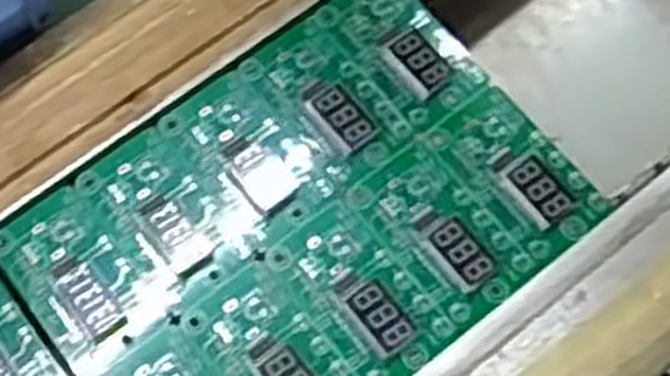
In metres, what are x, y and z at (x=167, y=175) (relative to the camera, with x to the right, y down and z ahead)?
(-0.060, -0.005, 0.371)

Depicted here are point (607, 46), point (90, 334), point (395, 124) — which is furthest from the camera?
point (607, 46)

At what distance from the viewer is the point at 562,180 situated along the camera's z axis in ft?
1.268

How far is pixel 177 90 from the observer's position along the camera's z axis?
0.383 meters

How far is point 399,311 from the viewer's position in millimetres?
360

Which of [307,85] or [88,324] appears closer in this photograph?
[88,324]

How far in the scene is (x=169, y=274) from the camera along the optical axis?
1.178ft

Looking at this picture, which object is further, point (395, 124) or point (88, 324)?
point (395, 124)

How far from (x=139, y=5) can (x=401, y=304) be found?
0.471ft

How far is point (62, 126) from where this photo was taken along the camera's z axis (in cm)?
36.6

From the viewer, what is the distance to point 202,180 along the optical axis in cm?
37.2

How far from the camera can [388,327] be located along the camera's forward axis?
0.361m

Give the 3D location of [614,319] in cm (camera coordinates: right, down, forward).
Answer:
(9.1, 4.3, 36.4)

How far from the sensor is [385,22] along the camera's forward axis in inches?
15.84

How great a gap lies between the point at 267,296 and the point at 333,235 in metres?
0.032

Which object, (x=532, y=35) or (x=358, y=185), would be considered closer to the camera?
(x=358, y=185)

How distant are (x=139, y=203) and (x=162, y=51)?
0.058 meters

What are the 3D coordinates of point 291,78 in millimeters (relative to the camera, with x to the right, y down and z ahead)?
(-16, -41, 390)

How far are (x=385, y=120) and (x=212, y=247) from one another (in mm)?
80

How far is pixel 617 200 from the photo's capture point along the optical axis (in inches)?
15.54

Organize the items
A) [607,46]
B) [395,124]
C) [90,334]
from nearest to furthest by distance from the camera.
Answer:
[90,334] < [395,124] < [607,46]

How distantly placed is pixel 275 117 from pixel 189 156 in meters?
0.035
